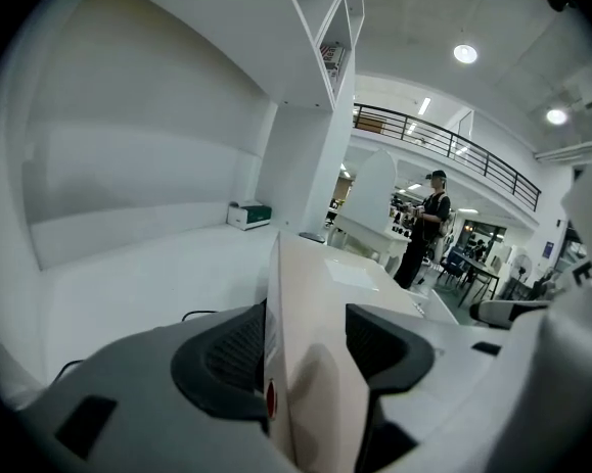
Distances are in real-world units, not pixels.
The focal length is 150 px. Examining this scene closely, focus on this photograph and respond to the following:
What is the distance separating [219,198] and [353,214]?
1.581m

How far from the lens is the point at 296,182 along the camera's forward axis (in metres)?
0.574

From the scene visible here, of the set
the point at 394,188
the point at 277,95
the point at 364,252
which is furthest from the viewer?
the point at 364,252

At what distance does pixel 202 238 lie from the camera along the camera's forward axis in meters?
0.390

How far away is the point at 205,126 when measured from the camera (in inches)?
13.60

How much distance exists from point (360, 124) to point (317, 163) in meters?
4.315

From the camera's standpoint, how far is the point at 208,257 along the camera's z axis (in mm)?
323

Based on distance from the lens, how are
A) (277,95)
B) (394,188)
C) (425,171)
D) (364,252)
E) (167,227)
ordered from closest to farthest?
(167,227), (277,95), (394,188), (364,252), (425,171)

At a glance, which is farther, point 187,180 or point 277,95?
point 277,95

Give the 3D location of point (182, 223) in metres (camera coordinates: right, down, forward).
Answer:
(-0.315, -0.034, 0.379)

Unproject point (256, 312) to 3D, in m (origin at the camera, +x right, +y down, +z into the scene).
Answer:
(-0.025, 0.046, 0.088)

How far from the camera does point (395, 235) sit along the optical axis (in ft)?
4.649

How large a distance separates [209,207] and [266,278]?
301 millimetres

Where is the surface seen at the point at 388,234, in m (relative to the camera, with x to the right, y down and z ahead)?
(0.890, -0.014, 1.348)

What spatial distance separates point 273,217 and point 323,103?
0.474 meters

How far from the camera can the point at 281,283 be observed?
0.481 feet

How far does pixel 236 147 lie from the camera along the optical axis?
0.485 m

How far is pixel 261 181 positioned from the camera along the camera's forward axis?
0.624m

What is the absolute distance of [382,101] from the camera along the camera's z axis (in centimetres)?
323.6

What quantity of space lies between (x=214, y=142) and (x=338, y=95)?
47.6cm

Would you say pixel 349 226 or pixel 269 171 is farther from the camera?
pixel 349 226

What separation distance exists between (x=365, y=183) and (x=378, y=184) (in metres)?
0.192

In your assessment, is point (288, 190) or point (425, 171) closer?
point (288, 190)
